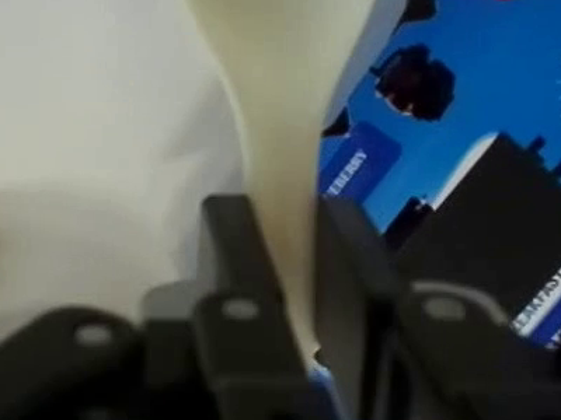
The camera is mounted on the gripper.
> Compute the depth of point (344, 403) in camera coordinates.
Roughly 14.8 cm
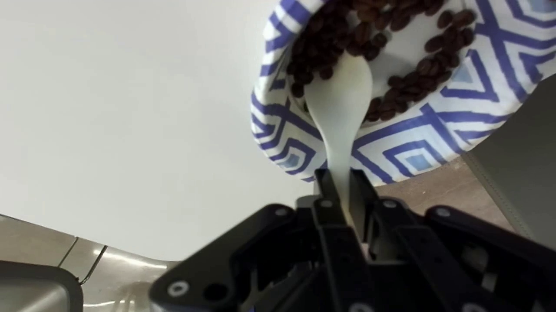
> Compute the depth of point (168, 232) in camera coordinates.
Roughly 30.1 cm
